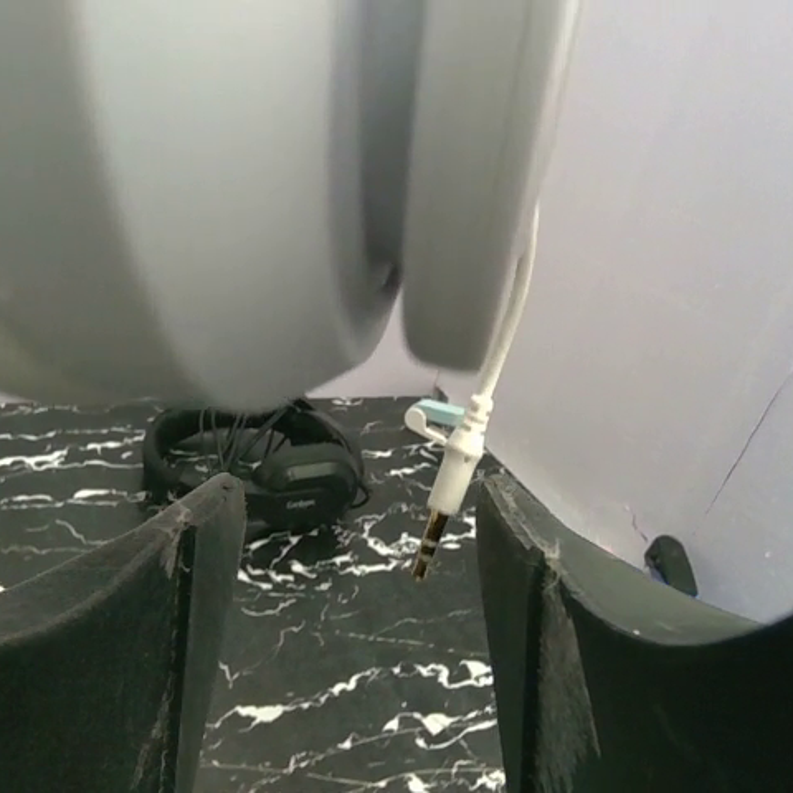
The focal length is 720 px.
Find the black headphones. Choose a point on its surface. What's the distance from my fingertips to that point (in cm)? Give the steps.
Where the fingertips would meet: pixel (354, 489), depth ≈ 14.9 cm
Black headphones: pixel (306, 483), depth ≈ 55.6 cm
Forward = object depth - fingertip depth = 55.6 - 14.9 = 40.7 cm
Right of the fingertips ≈ -5.9 cm
Down from the fingertips ≈ 4.4 cm
Straight-line distance = sqrt(forward^2 + right^2 + down^2) = sqrt(40.7^2 + (-5.9)^2 + 4.4^2) = 41.4 cm
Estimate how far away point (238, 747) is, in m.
0.402
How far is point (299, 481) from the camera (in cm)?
55.4
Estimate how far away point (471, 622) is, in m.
0.543
